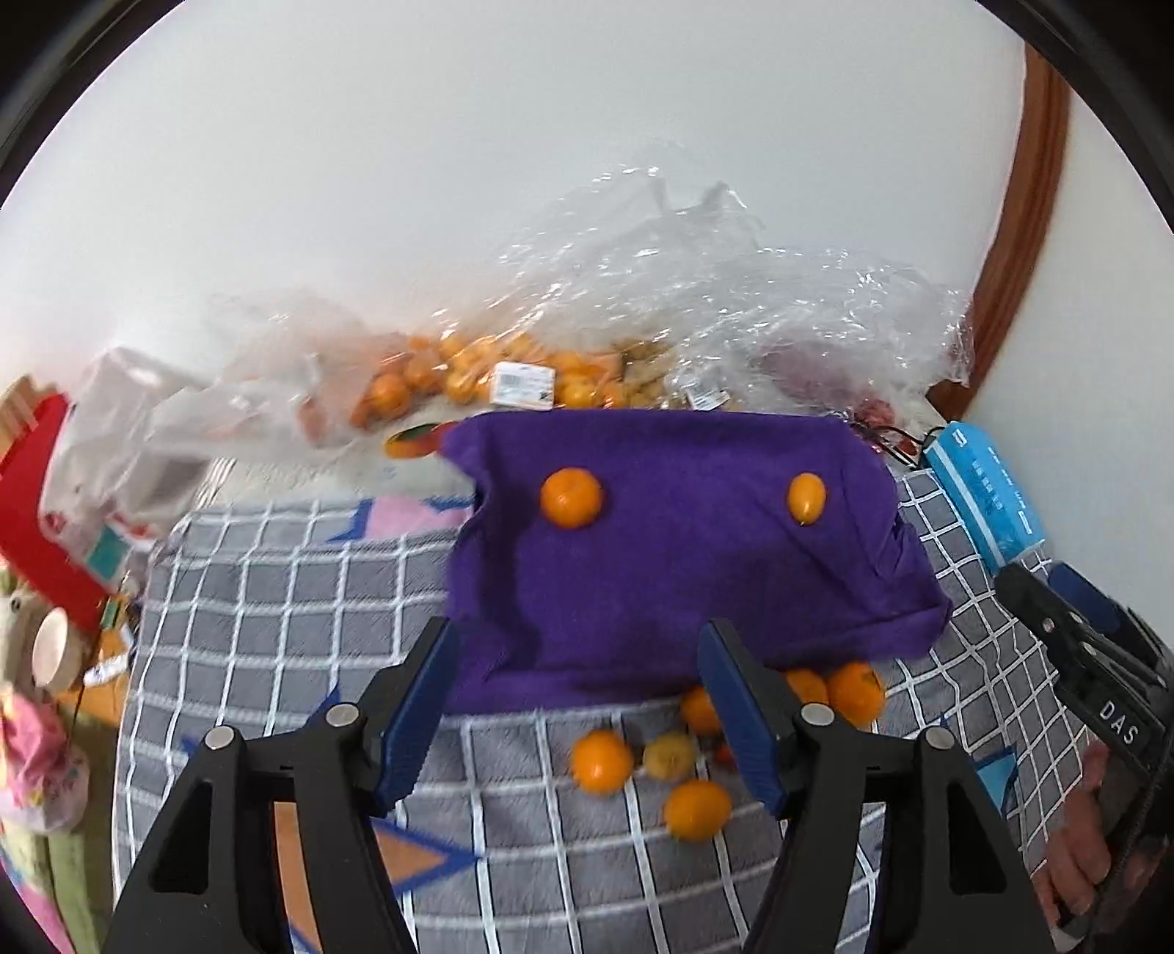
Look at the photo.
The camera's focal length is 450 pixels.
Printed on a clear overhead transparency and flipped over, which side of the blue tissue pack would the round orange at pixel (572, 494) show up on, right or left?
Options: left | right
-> right
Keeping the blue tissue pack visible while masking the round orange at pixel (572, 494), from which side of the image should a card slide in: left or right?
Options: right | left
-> left
